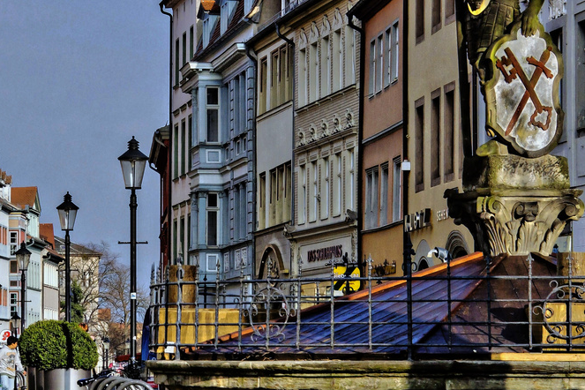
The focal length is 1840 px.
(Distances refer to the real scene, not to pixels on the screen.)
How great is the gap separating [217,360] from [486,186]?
105 inches

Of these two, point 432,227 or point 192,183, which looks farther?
point 192,183

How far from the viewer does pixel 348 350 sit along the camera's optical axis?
10452 millimetres

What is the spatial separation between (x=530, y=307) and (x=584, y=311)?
621 mm

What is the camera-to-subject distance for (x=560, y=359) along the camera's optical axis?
31.8 feet

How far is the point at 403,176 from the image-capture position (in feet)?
156

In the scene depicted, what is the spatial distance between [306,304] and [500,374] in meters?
4.19

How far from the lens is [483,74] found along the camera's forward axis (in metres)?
12.2

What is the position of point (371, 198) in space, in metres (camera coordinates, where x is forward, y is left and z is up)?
(51.70, -2.20, -0.09)

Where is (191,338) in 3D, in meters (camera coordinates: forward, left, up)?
(11.15, 0.61, -0.87)

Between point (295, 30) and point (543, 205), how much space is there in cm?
4858

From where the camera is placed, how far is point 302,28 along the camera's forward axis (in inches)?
2340

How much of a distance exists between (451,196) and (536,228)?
0.63 meters

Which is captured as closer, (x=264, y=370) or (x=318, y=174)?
(x=264, y=370)

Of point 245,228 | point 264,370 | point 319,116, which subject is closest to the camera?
point 264,370

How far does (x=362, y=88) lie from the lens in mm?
52831

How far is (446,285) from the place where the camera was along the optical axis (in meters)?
11.4

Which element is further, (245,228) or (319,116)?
(245,228)

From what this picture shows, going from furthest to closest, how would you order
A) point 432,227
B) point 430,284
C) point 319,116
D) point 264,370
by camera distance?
point 319,116 → point 432,227 → point 430,284 → point 264,370

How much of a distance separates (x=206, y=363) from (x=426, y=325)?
1.44m

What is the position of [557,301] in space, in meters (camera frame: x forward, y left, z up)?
(10.20, -1.44, -0.58)

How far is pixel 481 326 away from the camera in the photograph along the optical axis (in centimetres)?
1038

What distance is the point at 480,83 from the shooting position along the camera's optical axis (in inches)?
495
